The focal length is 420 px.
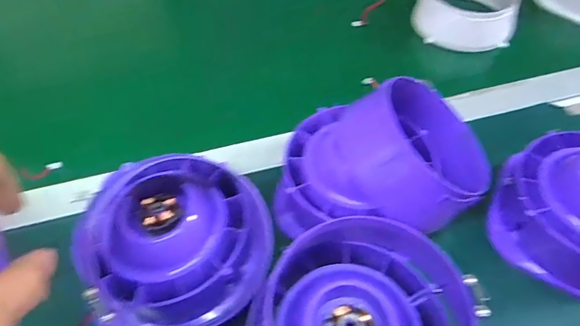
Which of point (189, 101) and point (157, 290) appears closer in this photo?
point (157, 290)

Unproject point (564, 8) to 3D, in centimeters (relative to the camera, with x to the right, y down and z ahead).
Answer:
(38.7, -21.8, 57.2)

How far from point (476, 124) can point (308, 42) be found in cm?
33.2

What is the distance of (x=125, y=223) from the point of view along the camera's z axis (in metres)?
0.309

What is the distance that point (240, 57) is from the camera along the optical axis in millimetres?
770

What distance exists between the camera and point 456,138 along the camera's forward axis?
0.358 m

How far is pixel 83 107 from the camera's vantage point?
29.30 inches

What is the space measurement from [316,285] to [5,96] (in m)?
0.650

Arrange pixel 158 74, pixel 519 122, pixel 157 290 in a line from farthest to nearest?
pixel 158 74 > pixel 519 122 > pixel 157 290

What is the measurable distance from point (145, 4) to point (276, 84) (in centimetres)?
26.9

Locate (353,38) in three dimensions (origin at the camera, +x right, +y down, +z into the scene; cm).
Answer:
(10.6, -20.8, 68.3)

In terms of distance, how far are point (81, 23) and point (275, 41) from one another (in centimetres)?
33.3

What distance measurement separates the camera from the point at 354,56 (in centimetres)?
69.2

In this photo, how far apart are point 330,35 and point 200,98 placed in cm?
27.6

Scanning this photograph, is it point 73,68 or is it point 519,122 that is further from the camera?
point 73,68

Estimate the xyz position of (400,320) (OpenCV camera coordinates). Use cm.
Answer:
(6.9, 9.8, 26.3)

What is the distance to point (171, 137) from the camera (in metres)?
0.803

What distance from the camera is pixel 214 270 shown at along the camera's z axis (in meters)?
0.300

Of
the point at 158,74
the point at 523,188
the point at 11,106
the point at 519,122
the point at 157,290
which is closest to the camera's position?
the point at 157,290

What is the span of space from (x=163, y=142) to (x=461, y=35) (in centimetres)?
55.4

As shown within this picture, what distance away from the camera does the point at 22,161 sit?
2.324 ft

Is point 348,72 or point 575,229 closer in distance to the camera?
point 575,229

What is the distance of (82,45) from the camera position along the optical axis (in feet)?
2.362
